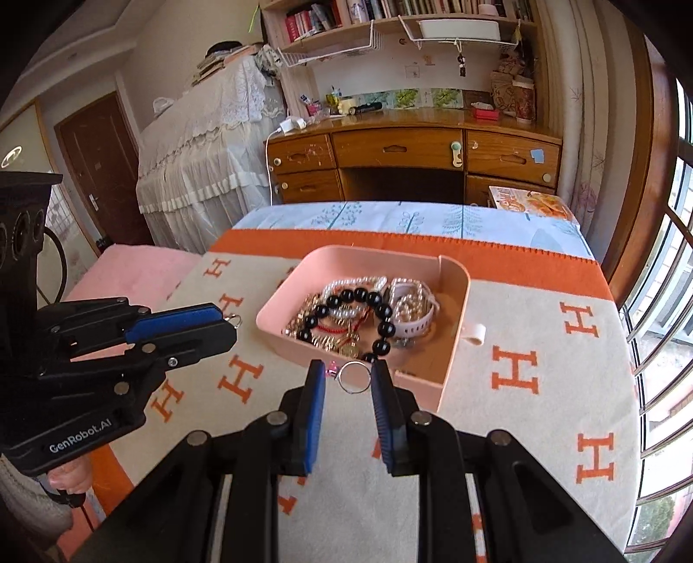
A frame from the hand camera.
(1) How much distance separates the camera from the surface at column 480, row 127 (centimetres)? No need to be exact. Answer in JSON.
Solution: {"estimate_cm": 62}
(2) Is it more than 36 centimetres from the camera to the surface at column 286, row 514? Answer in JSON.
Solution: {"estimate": false}
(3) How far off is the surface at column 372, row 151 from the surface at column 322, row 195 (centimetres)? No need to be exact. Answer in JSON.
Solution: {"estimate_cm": 32}
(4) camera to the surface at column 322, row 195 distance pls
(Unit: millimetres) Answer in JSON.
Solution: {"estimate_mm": 1101}
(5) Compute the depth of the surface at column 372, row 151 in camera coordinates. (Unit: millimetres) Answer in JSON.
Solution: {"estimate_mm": 862}
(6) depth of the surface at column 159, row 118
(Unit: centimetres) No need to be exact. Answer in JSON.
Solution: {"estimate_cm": 124}
